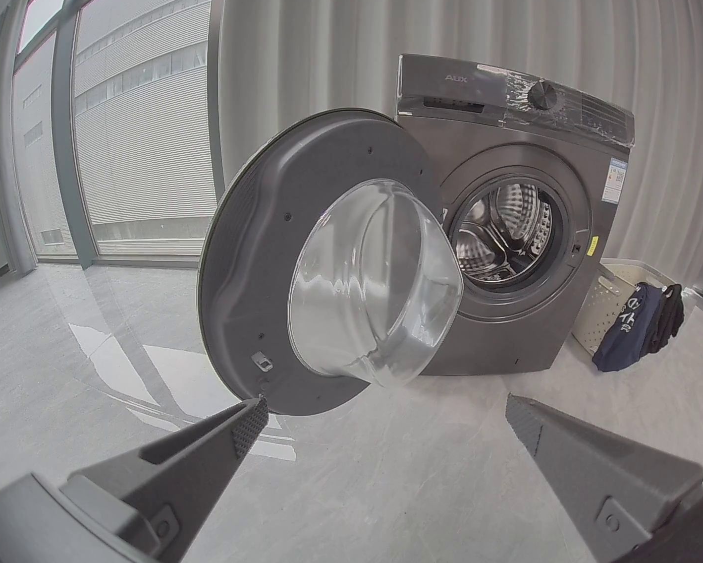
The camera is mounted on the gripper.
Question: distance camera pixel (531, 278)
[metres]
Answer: approximately 0.597 m

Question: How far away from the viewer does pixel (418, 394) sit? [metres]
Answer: approximately 0.725 m

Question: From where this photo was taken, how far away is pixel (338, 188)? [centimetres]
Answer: approximately 26.6 cm

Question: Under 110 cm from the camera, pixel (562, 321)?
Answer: yes

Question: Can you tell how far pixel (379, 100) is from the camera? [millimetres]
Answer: approximately 828 mm

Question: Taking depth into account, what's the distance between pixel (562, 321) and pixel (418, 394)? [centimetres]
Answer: approximately 48.7 cm

